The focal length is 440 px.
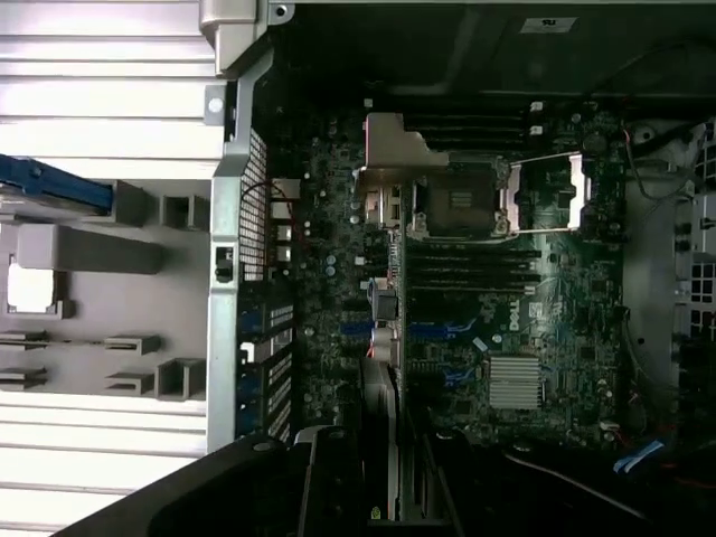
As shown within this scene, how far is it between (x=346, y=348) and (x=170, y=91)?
11.84 inches

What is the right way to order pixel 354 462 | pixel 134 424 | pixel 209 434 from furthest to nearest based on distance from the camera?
pixel 134 424 → pixel 209 434 → pixel 354 462

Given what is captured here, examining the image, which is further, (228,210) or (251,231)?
(251,231)

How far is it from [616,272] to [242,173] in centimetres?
32.4

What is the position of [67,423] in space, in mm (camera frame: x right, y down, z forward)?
(-285, 148, 429)

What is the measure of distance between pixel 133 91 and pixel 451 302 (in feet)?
1.206

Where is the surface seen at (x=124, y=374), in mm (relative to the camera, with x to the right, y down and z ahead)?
(-218, 94, 410)

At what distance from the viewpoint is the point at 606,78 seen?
0.347 metres

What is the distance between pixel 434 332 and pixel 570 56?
23.9 centimetres

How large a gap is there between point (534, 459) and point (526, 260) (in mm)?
313

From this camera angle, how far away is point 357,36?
0.976ft

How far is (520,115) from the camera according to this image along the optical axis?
385 millimetres

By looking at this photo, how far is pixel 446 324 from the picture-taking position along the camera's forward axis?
0.389 m

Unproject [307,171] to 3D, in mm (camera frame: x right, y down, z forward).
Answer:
(-45, -92, 398)

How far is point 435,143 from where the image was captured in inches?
15.40

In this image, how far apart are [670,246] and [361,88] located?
31.0cm

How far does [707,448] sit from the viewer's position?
31.2 centimetres

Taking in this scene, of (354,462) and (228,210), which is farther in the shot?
(228,210)

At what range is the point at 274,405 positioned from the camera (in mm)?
324

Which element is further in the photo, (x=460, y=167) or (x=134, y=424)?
(x=134, y=424)

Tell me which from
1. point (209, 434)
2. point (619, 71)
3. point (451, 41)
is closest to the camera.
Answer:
point (209, 434)

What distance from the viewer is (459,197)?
0.388 metres

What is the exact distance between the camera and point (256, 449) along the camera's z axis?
9.9 cm
